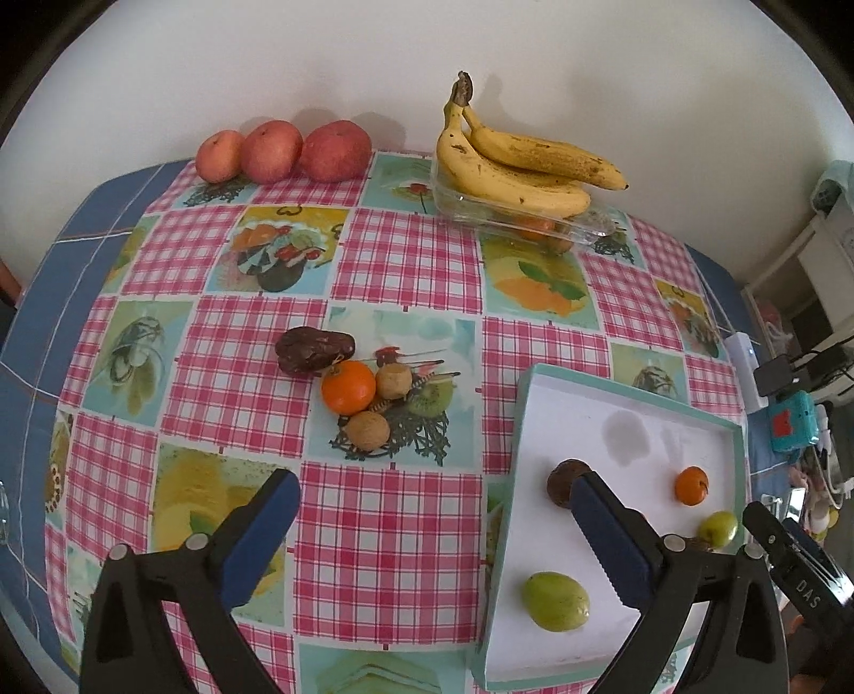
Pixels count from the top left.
[request] Of the two ends of the x-interval covering the dark brown wrinkled fruit near <561, 478> and the small orange near <348, 386>, which, left or right, is set by the dark brown wrinkled fruit near <561, 478>?
[reply] right
[request] After swapping the small orange near <348, 386> with the dark brown wrinkled fruit near <561, 478>, is the dark brown wrinkled fruit near <561, 478> on the right or left side of the small orange near <348, 386>, as seen by the camera?
[reply] left
